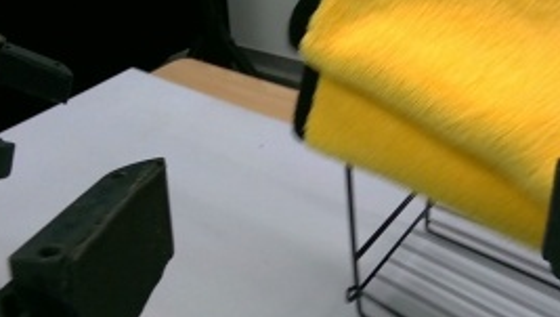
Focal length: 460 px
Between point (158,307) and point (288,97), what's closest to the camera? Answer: Point (158,307).
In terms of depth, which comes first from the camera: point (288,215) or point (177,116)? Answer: Point (288,215).
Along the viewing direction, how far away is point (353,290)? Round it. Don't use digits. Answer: Thirty-two centimetres.
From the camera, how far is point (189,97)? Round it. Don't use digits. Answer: Sixty-six centimetres.
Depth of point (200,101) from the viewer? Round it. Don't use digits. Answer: Sixty-four centimetres.
